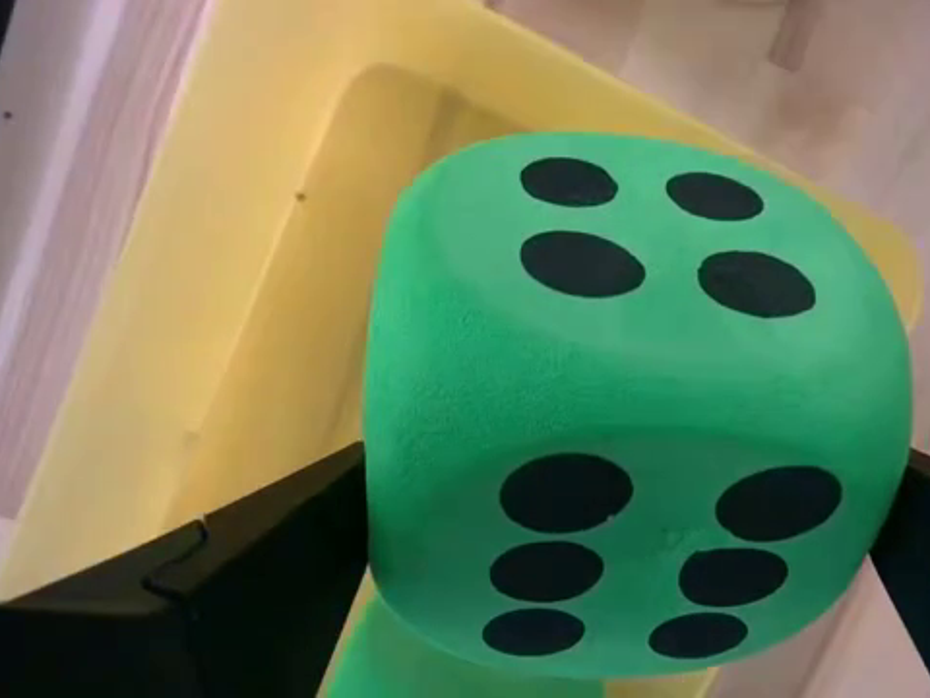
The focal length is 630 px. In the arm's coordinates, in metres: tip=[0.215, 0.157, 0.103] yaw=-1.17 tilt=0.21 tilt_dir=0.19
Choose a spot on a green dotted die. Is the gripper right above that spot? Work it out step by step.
Green dotted die: at (632, 388)
Going straight down, the gripper lands at: (615, 464)
Offset right in the image ≈ -0.003 m
Offset up in the image ≈ 0.020 m
Image right, in the arm's axes = (cos(yaw), sin(yaw)) = (cos(-1.17), sin(-1.17)) = (0.390, -0.921)
Image up, in the arm's axes = (-sin(yaw), cos(yaw)) = (0.921, 0.390)
Move = offset right · image right + offset up · image up = -0.003 · (0.390, -0.921) + 0.020 · (0.921, 0.390) = (0.017, 0.011) m
Goal = tip + move = (0.215, 0.157) + (0.017, 0.011) = (0.232, 0.168) m
Distance to move = √(0.017² + 0.011²) = 0.02025 m
Lined up (within 0.02 m)? 0.02025 ≥ 0.02, so no
